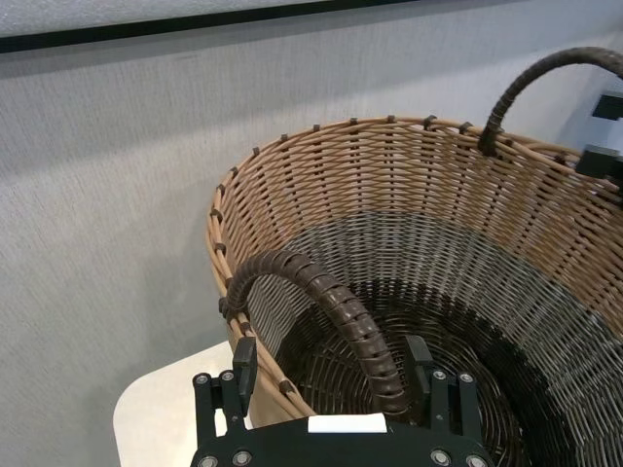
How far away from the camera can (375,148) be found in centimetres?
42.2

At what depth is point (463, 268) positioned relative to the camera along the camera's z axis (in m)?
0.461

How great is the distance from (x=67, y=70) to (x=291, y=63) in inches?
9.47

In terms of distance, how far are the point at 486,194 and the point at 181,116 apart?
0.341 metres

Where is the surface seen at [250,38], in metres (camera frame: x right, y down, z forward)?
(-0.062, -0.220, 0.420)

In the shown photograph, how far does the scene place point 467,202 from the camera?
0.411 m

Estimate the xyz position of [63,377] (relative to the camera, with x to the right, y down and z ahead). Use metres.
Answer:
(-0.369, 0.212, 0.573)

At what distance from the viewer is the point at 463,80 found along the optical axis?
65.9 cm

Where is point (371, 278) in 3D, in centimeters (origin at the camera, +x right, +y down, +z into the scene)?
(8.8, 5.6, 52.3)

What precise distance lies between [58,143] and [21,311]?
0.233 m

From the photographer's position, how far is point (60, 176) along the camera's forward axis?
0.399 m

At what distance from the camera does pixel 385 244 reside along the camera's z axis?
1.627 ft

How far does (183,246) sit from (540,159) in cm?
44.6

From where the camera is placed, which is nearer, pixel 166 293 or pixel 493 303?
pixel 493 303

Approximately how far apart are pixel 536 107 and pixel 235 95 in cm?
73.9

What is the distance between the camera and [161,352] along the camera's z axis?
0.661 metres

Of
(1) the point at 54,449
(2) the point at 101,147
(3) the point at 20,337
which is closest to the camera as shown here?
(2) the point at 101,147

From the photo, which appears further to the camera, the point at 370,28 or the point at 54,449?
the point at 54,449

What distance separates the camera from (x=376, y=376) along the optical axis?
0.140 metres

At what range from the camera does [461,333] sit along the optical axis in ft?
1.648

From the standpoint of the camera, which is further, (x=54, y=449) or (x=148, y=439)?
(x=54, y=449)

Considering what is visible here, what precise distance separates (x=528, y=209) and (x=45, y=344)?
2.023 feet

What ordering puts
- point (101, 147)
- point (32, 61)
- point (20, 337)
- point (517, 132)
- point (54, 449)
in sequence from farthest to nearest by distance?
point (517, 132)
point (54, 449)
point (20, 337)
point (101, 147)
point (32, 61)
